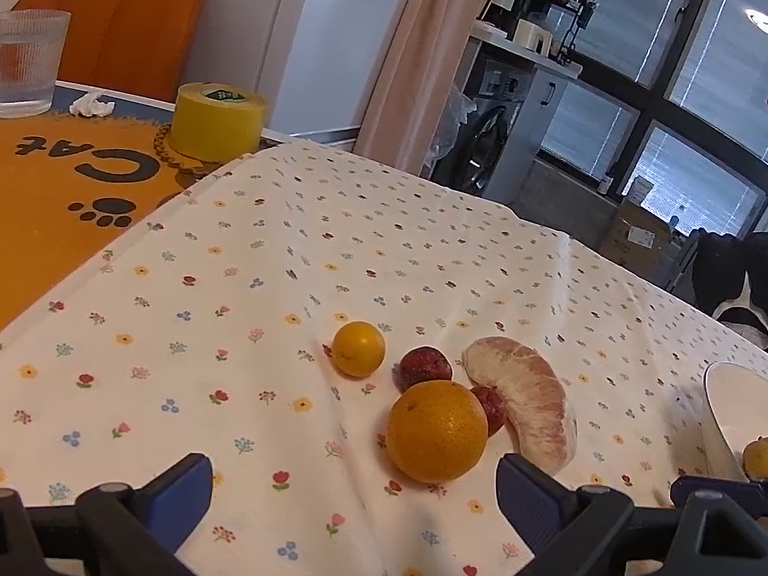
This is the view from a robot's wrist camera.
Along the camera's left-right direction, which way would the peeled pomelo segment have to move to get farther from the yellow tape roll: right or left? right
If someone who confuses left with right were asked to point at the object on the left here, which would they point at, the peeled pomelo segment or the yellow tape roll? the peeled pomelo segment
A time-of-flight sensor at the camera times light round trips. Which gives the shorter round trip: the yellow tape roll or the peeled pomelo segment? the peeled pomelo segment
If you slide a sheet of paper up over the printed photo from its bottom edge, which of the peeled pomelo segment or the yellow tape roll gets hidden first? the peeled pomelo segment
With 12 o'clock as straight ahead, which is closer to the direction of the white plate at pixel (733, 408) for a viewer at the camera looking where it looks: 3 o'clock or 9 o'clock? 3 o'clock
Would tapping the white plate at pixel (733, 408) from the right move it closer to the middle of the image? yes
